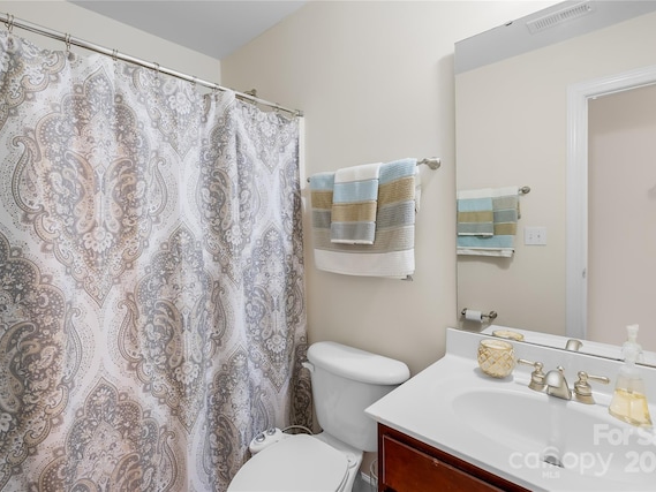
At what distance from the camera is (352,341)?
1542 mm

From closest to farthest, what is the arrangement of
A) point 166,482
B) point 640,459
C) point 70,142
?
point 640,459
point 70,142
point 166,482

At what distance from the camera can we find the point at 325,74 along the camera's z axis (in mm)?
1569

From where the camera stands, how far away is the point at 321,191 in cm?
148

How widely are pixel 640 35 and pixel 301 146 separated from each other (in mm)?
1306

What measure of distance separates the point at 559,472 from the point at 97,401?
1.34m

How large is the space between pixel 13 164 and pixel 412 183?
48.9 inches

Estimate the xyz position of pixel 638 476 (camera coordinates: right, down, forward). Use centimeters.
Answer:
(69, 52, 69)

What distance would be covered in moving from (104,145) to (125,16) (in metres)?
1.07

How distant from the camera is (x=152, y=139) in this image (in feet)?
4.03

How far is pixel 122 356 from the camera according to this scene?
118 centimetres

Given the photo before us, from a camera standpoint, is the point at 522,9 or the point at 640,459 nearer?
the point at 640,459

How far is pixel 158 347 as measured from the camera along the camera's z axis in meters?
1.25

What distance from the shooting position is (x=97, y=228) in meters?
1.13

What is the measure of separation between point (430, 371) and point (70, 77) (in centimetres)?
151

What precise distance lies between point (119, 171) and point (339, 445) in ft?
4.44

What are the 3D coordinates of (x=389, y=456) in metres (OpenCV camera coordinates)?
(0.16, 0.55, 0.85)

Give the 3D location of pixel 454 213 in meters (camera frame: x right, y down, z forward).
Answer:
(0.47, -0.12, 1.18)

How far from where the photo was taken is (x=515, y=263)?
3.53 ft

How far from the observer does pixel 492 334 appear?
3.65 feet

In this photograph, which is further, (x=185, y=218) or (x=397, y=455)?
(x=185, y=218)

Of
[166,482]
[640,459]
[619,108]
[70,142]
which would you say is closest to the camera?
[640,459]
